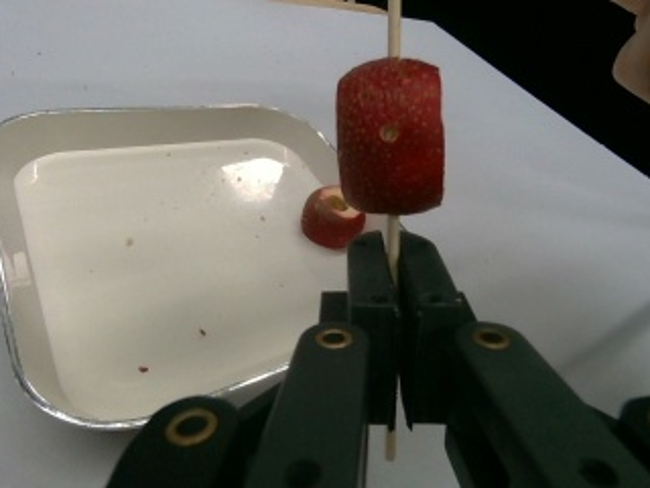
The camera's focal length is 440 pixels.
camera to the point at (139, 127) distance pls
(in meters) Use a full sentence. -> The distance between the lens and the point at (139, 127) is 0.216 m.
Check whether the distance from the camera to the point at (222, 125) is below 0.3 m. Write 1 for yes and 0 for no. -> 1
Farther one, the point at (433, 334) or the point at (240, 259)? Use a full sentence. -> For the point at (433, 334) versus the point at (240, 259), the deeper object is the point at (240, 259).
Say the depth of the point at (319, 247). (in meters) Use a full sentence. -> Seen from the camera, the point at (319, 247) lies at a depth of 0.203 m.
